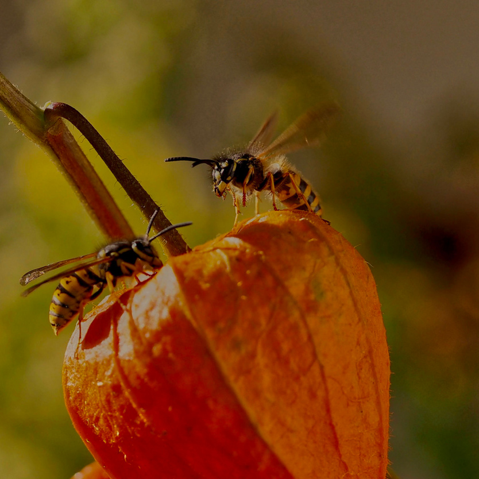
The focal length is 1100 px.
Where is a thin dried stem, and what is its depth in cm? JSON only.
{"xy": [120, 174], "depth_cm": 11.4}
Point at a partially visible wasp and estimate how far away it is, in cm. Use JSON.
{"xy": [270, 163], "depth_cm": 13.6}
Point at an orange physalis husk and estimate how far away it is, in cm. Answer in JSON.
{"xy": [250, 393], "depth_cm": 10.1}
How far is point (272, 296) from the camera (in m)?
0.10
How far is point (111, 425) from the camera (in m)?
0.11
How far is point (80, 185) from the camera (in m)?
0.12
